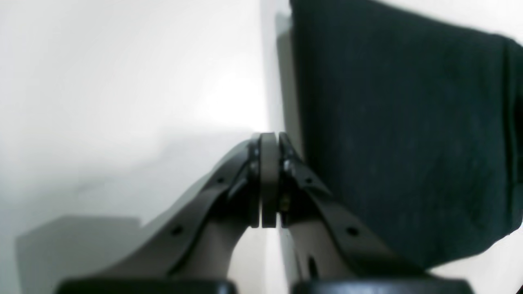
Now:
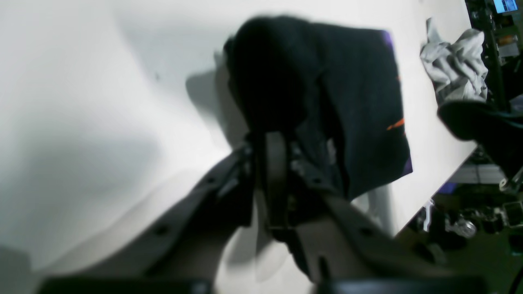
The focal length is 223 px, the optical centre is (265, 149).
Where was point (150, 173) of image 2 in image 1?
hidden
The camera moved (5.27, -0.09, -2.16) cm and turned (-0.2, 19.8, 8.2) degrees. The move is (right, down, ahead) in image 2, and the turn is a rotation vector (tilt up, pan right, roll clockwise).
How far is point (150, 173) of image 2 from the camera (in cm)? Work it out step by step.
In image 1: hidden, so can't triangulate
Estimated depth ≈ 13.2 cm
